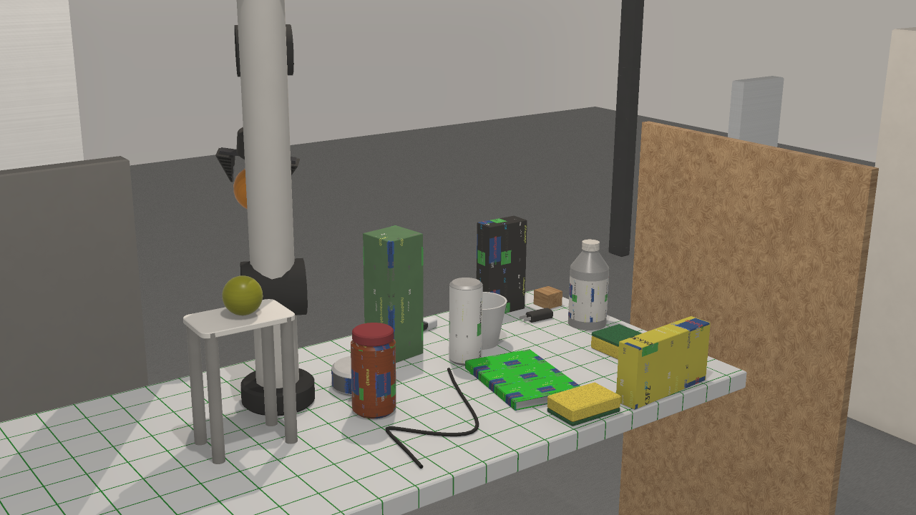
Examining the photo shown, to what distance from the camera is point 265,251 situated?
59.31 inches

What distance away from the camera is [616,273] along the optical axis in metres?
4.241

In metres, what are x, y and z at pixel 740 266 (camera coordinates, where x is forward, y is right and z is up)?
(2.044, 0.533, -0.017)

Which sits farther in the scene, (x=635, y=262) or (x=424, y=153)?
(x=424, y=153)

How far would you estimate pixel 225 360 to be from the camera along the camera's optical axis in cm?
338.2

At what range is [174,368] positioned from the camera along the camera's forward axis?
10.876ft

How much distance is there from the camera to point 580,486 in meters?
2.648

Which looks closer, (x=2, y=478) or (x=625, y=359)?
(x=2, y=478)

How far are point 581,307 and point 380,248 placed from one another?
1.306 feet

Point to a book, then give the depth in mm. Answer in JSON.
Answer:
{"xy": [519, 378], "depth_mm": 1664}

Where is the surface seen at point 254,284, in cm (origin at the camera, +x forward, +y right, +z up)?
(141.2, -26.5, -3.5)

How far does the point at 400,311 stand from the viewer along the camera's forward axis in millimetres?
1731

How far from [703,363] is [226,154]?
0.863 meters

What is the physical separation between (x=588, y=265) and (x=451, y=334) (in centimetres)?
29.2

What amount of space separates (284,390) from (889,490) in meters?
1.793

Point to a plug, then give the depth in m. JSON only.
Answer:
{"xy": [537, 315], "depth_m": 1.929}

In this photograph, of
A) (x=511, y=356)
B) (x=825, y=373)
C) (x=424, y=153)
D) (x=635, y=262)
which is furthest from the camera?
(x=424, y=153)

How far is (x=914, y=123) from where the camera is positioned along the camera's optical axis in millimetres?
2713

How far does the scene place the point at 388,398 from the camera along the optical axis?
1550 mm
